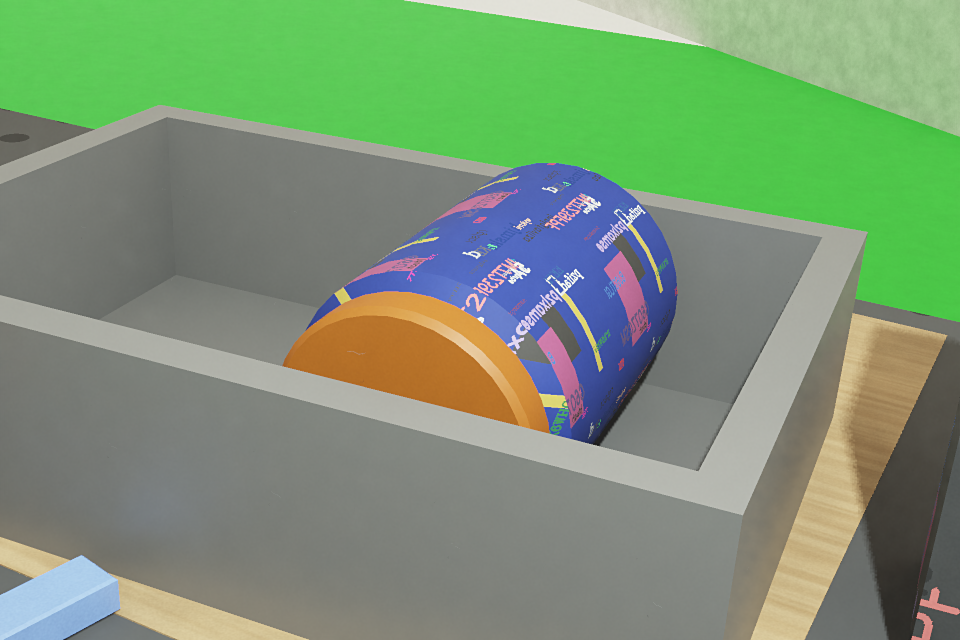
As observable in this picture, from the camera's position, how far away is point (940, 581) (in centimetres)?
33.1

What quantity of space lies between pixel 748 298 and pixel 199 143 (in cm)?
23.6

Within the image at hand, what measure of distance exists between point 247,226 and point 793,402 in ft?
0.92

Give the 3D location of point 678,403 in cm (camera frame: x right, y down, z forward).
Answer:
(7.5, 3.1, 48.4)

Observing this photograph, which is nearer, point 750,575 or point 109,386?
point 750,575

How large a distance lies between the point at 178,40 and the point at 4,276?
4.42 metres

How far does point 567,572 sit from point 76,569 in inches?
5.63

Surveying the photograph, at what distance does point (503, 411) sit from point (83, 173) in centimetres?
23.7

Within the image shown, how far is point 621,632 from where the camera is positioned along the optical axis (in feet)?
1.02

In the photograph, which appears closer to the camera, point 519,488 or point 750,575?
point 519,488

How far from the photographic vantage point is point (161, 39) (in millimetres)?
4671

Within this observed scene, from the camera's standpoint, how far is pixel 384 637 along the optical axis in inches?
13.52

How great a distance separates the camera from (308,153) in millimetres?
518

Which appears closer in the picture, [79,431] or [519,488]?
[519,488]

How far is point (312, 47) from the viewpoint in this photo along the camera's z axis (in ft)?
15.32

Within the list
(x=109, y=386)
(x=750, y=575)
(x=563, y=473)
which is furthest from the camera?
(x=109, y=386)

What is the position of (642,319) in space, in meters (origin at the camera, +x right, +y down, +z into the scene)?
(0.053, 0.000, 0.418)

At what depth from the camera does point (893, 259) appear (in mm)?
3039

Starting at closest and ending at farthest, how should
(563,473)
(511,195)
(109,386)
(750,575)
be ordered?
(563,473), (750,575), (109,386), (511,195)

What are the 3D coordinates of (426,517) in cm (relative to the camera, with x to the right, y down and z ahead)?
(-1.3, 4.9, 32.2)

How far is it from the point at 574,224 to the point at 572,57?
14.512ft

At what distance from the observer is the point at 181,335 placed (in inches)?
20.29

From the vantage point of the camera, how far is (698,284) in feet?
1.55
